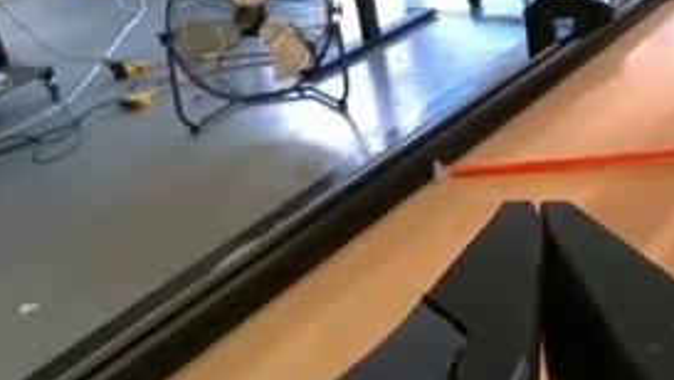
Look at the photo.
Depth-wise, which is further back, the spot at pixel x=601, y=124 or the spot at pixel x=43, y=203? spot at pixel x=43, y=203
How far away from the viewer does the spot at pixel x=490, y=48 sit (metres)? 2.87
I'd like to know the distance between the spot at pixel x=490, y=48 and the spot at pixel x=151, y=3. Report lengths in metres. 2.17
Kindly provide the distance between the spot at pixel x=351, y=117 and the spot at pixel x=601, y=124. Report lengths in metres. 2.08
